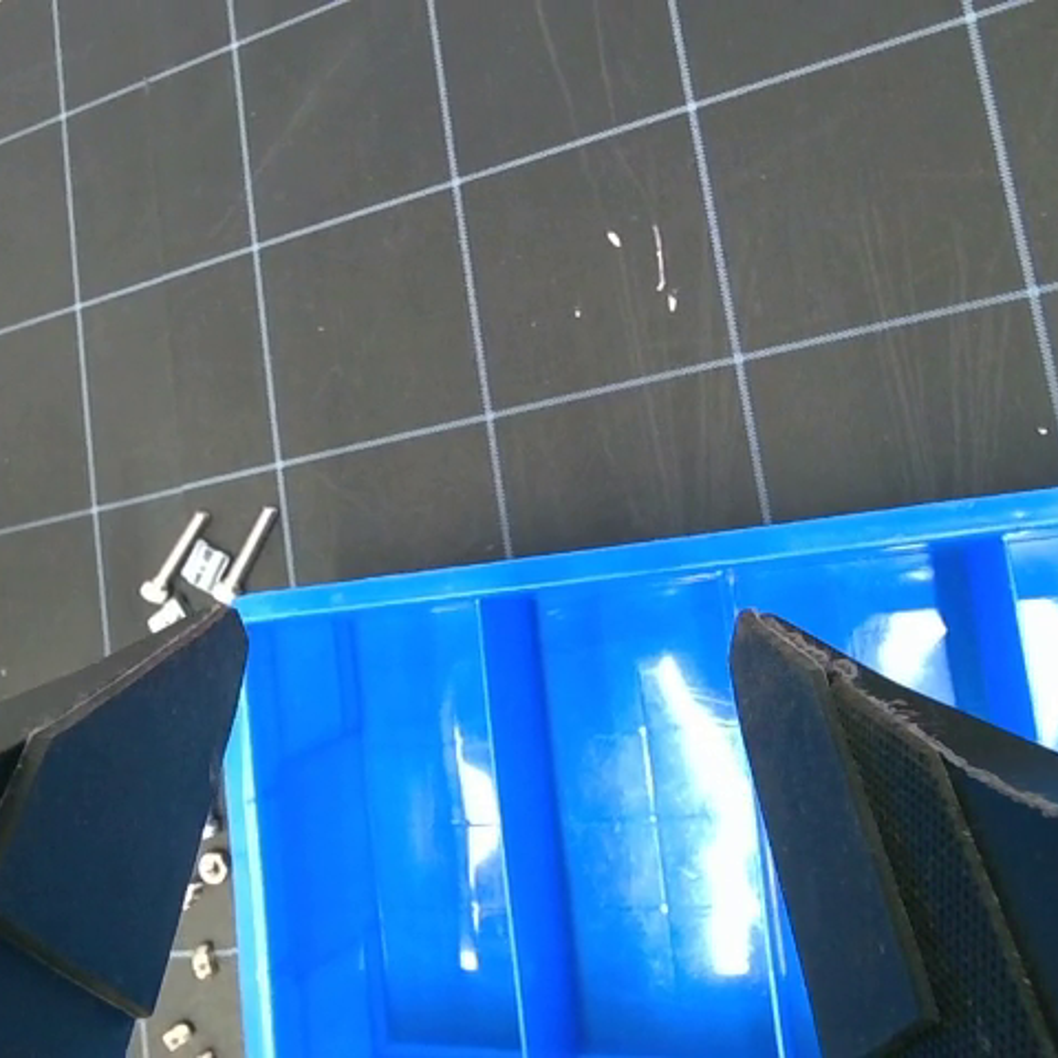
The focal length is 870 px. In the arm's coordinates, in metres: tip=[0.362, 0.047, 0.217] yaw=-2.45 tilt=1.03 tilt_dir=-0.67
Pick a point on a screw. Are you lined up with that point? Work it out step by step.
Screw: pixel (155, 589)
Spot straight below the gripper: (662, 632)
Error right in the picture: about -0.241 m
Error up in the picture: about 0.019 m
Picture right, in the arm's axes = (cos(yaw), sin(yaw)) = (cos(-2.45), sin(-2.45)) = (-0.770, -0.638)
Picture up, in the arm's axes = (-sin(yaw), cos(yaw)) = (0.638, -0.770)
Move = error right * picture right + error up * picture up = -0.241 * (-0.770, -0.638) + 0.019 * (0.638, -0.770) = (0.198, 0.139) m
New position = tip + move = (0.362, 0.047) + (0.198, 0.139) = (0.560, 0.186) m
Distance to move = sqrt(0.198^2 + 0.139^2) = 0.242 m
Lined up (within 0.02 m)? 0.242 >= 0.02, so no
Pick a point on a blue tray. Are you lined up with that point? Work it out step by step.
Blue tray: pixel (499, 843)
Spot straight below the gripper: (662, 632)
Error right in the picture: about -0.067 m
Error up in the picture: about -0.084 m
Picture right, in the arm's axes = (cos(yaw), sin(yaw)) = (cos(-2.45), sin(-2.45)) = (-0.770, -0.638)
Picture up, in the arm's axes = (-sin(yaw), cos(yaw)) = (0.638, -0.770)
Move = error right * picture right + error up * picture up = -0.067 * (-0.770, -0.638) + (-0.084) * (0.638, -0.770) = (-0.002, 0.107) m
New position = tip + move = (0.362, 0.047) + (-0.002, 0.107) = (0.360, 0.154) m
Distance to move = sqrt((-0.002)^2 + 0.107^2) = 0.107 m
Lined up (within 0.02 m)? 0.107 >= 0.02, so no
